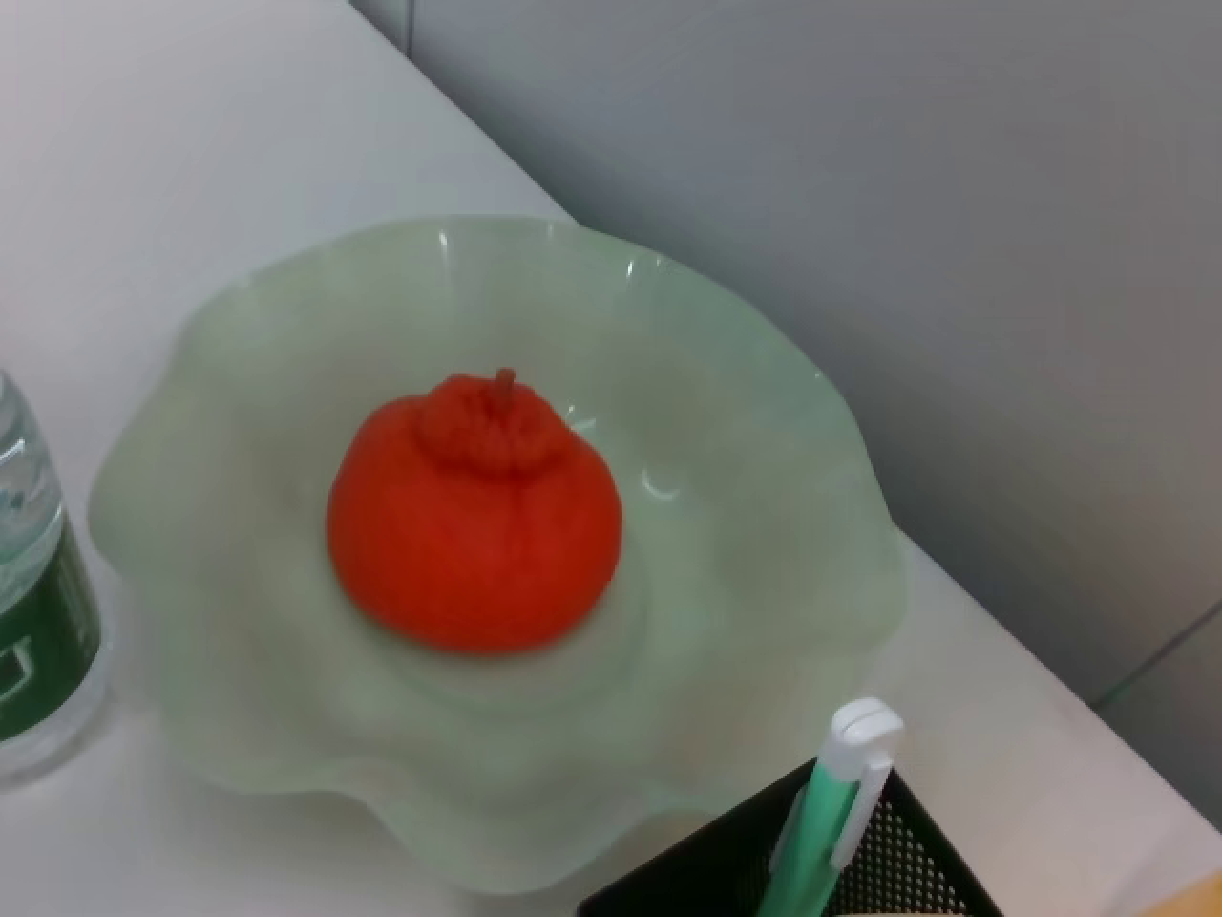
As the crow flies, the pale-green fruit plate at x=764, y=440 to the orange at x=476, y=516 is 105 mm.
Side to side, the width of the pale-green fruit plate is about 215 mm.
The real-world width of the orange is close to 84 mm.
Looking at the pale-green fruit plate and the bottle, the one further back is the pale-green fruit plate.
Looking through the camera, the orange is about 318 mm away.
